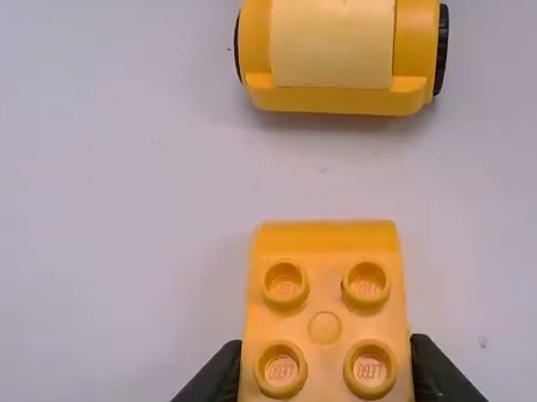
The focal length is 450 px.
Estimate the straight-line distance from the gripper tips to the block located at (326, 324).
0.5in
